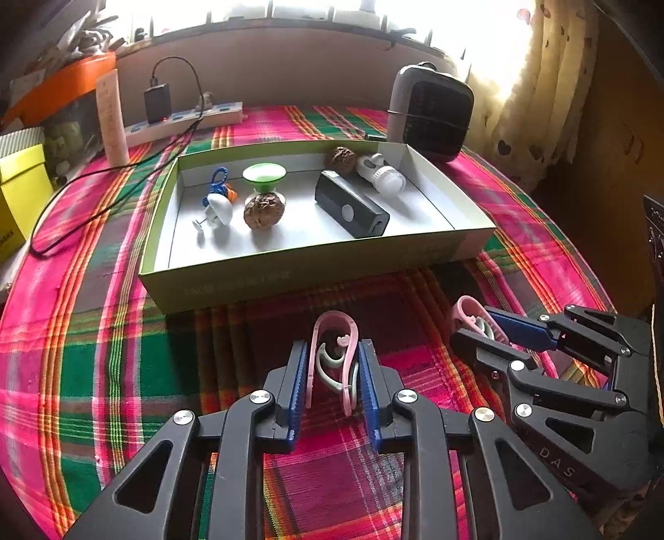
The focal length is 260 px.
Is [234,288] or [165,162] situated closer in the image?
[234,288]

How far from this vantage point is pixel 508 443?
0.163 feet

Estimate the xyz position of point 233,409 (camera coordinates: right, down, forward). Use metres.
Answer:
(-0.031, 0.040, 0.070)

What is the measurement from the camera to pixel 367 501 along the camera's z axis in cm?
8.3

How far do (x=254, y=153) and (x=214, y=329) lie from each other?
16.4 centimetres

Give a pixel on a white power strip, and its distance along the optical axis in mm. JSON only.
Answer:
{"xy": [182, 121], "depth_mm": 297}

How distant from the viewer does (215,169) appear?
0.204 m

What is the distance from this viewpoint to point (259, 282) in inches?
5.18

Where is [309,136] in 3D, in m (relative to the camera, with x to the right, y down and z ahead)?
(-0.031, -0.202, 0.312)

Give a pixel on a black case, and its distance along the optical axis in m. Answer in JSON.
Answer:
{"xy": [350, 208], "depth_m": 0.176}

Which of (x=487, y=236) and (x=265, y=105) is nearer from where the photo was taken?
(x=487, y=236)

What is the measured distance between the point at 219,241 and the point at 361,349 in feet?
0.402

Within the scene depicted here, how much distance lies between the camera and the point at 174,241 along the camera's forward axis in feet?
0.525

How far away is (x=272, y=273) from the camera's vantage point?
0.129 metres

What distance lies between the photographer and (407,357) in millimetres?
133

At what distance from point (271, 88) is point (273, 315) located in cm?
56.3

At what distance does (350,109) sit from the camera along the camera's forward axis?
46.5cm

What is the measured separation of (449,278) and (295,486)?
164 millimetres

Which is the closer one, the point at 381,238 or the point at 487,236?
the point at 381,238
